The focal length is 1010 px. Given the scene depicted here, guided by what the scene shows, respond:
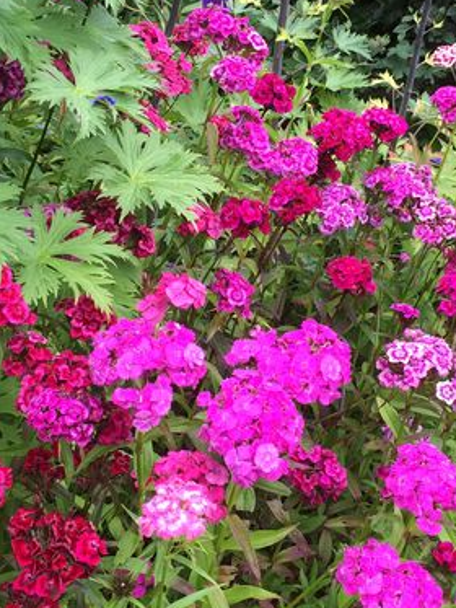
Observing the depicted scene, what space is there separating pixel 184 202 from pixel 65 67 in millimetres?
463

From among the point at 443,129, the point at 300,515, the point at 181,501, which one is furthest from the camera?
the point at 443,129

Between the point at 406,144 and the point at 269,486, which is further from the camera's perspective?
the point at 406,144

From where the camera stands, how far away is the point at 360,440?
8.28ft

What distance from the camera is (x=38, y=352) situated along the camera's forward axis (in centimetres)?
177

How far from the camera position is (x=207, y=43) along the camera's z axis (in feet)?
9.13

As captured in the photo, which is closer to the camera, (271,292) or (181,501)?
(181,501)

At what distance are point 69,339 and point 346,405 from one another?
0.73 m

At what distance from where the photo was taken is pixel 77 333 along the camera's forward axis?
1890 millimetres

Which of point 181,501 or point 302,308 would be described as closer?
point 181,501

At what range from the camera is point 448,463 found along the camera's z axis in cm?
198

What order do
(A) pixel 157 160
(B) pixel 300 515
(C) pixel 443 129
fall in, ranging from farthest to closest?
1. (C) pixel 443 129
2. (B) pixel 300 515
3. (A) pixel 157 160

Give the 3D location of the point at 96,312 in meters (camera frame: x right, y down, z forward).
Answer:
(-0.25, 0.02, 1.93)

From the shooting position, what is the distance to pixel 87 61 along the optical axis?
6.59 ft

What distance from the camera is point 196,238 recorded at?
2523 millimetres

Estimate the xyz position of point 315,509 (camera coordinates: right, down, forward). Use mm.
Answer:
(222, 522, 2571)

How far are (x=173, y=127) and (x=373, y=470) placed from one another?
3.54 ft

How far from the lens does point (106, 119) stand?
7.32 ft

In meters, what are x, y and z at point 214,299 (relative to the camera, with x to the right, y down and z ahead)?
(-0.03, -0.01, 2.56)

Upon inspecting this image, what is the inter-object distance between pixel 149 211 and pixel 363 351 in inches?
28.1

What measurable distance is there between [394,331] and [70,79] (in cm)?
111

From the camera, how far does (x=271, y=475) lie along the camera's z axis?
1750 mm

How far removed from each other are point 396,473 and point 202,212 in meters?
0.71
